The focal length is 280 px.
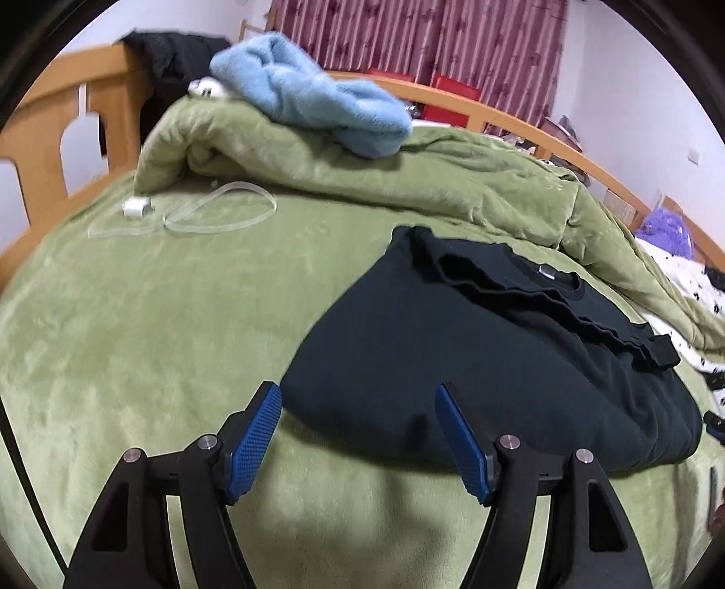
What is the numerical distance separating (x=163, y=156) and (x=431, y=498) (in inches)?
23.63

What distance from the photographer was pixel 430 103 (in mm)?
674

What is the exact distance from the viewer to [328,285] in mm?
280

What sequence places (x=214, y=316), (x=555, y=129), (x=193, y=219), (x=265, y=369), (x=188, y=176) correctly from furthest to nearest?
(x=555, y=129), (x=188, y=176), (x=193, y=219), (x=214, y=316), (x=265, y=369)

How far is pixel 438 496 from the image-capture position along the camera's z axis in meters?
0.148

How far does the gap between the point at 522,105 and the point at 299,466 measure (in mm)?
2626

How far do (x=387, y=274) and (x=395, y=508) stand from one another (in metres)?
0.181

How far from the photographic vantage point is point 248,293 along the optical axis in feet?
0.828

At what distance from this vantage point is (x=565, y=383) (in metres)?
0.163

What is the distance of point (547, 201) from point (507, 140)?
1430 mm

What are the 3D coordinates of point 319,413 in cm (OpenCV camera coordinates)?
(-2.1, 5.4, 14.5)

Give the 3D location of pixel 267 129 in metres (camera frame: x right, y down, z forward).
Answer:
(-0.149, -0.305, 0.367)

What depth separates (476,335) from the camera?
0.196 metres

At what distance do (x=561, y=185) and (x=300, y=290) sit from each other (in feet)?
2.007

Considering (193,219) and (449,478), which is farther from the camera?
(193,219)

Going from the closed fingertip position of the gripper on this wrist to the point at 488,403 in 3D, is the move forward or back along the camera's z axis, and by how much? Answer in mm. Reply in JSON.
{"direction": "forward", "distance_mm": 23}

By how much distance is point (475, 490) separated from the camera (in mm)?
66

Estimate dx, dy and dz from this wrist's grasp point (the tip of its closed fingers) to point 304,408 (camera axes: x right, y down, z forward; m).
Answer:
(-0.030, 0.017, 0.016)

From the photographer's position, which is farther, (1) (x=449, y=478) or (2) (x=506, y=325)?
(2) (x=506, y=325)

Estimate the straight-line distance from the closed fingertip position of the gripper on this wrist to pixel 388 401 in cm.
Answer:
3.0

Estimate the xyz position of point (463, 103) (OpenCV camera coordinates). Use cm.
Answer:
(33.3, -67.0, 64.9)

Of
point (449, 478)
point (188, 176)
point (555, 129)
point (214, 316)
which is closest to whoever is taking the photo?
point (449, 478)

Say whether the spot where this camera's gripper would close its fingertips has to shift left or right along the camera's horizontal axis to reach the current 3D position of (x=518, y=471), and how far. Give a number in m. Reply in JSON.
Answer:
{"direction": "right", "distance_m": 0.045}

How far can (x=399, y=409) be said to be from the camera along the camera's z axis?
5.82 inches

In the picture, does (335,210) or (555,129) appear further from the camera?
(555,129)

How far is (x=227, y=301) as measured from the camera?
0.788 ft

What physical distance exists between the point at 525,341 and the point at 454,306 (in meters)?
0.067
